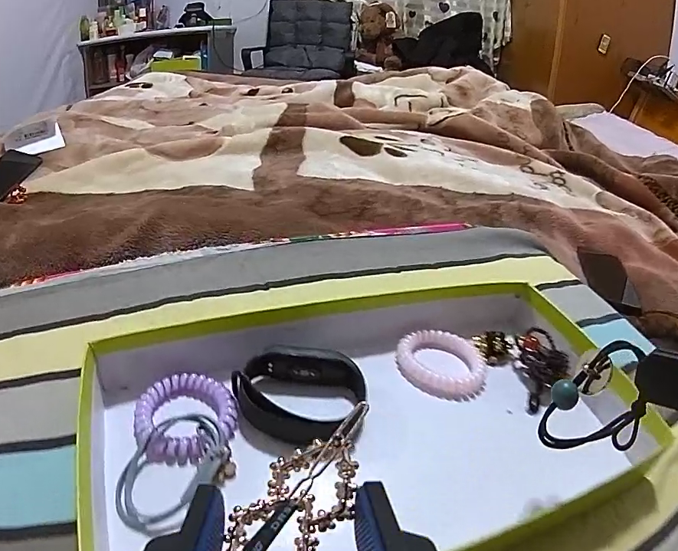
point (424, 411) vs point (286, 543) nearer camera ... point (286, 543)
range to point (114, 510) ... 16.5 cm
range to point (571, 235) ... 67.8 cm
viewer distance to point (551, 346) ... 25.4 cm
